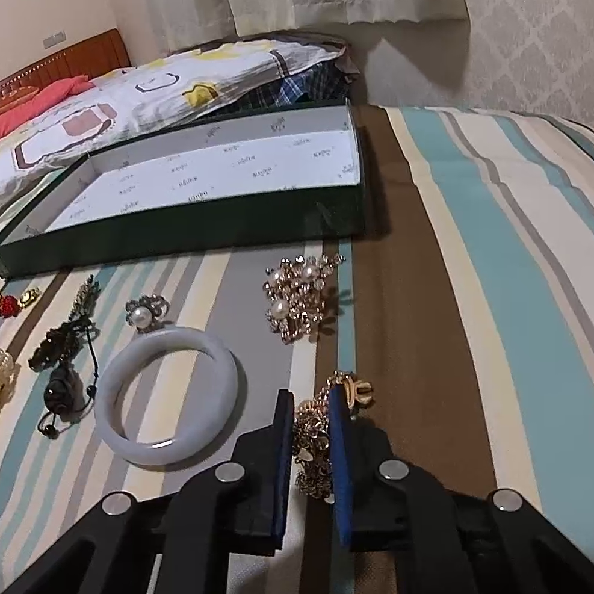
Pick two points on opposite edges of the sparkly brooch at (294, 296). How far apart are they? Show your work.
True size: about 4.0 cm
Edge pixels: (281, 337), (308, 257)
Apparent size = sqrt((308 - 281)^2 + (337 - 257)^2) = 84 px
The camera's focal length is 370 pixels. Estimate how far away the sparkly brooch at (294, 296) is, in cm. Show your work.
Depth = focal length * true size / apparent size = 370 * 4.0 / 84 = 17.6 cm
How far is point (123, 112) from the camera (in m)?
0.679
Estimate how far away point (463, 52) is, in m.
0.647
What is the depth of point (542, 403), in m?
0.123
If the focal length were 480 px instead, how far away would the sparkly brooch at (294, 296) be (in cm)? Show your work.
Depth = focal length * true size / apparent size = 480 * 4.0 / 84 = 22.9 cm
